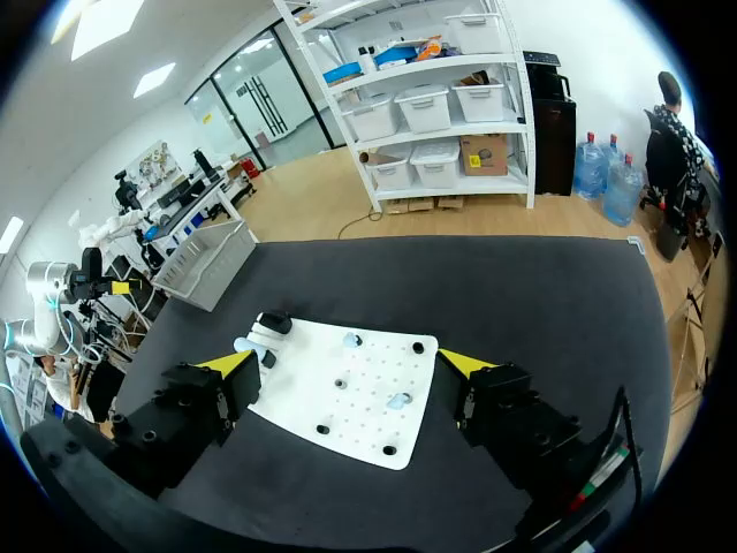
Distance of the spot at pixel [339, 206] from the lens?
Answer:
Approximately 213.7 centimeters.
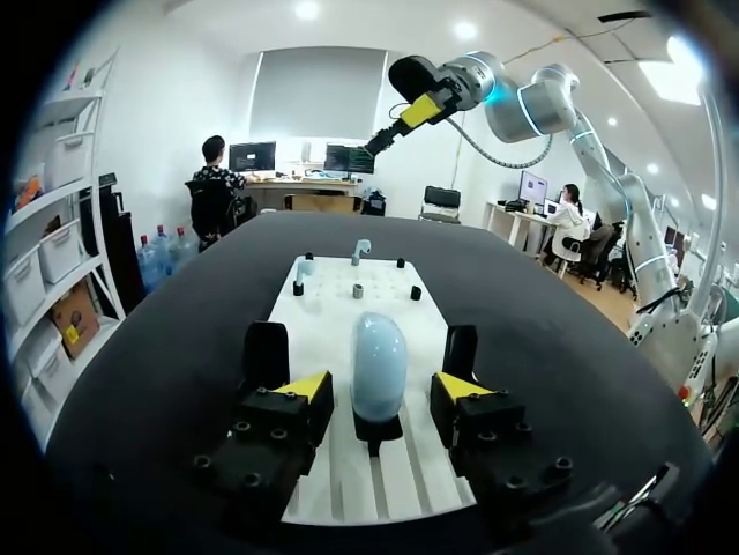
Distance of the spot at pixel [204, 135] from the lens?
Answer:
Approximately 174.6 centimeters.
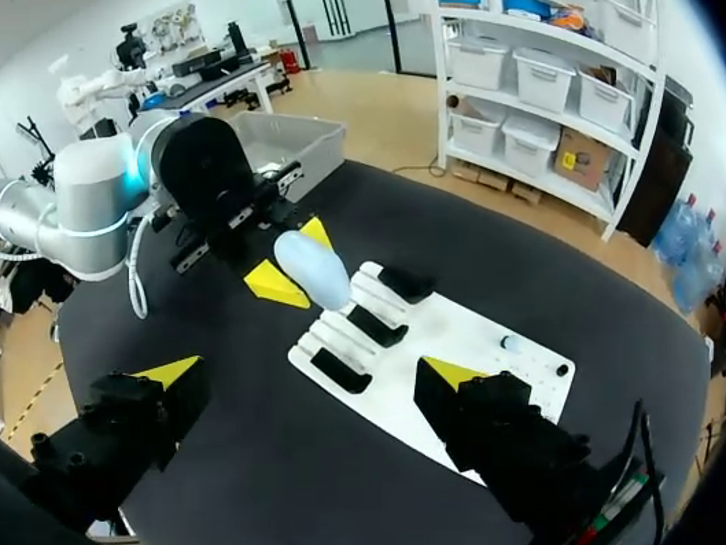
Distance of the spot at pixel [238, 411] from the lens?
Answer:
Approximately 27.1 centimeters.
